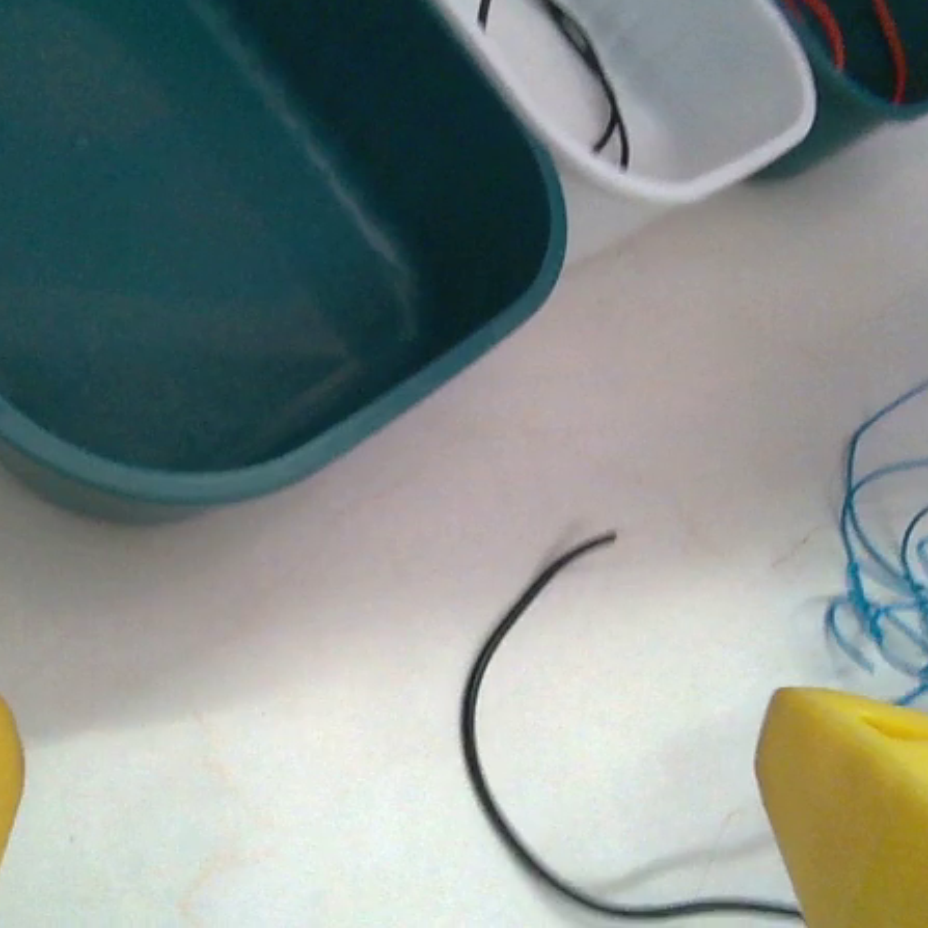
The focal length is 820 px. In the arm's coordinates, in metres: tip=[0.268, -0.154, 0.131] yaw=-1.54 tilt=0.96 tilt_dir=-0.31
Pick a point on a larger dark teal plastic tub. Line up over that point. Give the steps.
Larger dark teal plastic tub: at (192, 196)
Where the gripper would land: (173, 770)
Error right in the image ≈ -0.012 m (measured in the arm's xy plane; from this camera angle, the point appears right of the landing spot)
Error up in the image ≈ 0.158 m
Image right, in the arm's axes = (cos(yaw), sin(yaw)) = (cos(-1.54), sin(-1.54)) = (0.031, -1.000)
Image up, in the arm's axes = (-sin(yaw), cos(yaw)) = (1.000, 0.031)
Move = error right × image right + error up × image up = -0.012 × (0.031, -1.000) + 0.158 × (1.000, 0.031) = (0.158, 0.017) m
New position = tip + move = (0.268, -0.154) + (0.158, 0.017) = (0.426, -0.137) m
Length of the move = √(0.158² + 0.017²) = 0.159 m
Lined up before moving (within 0.02 m)? 0.159 ≥ 0.02, so no
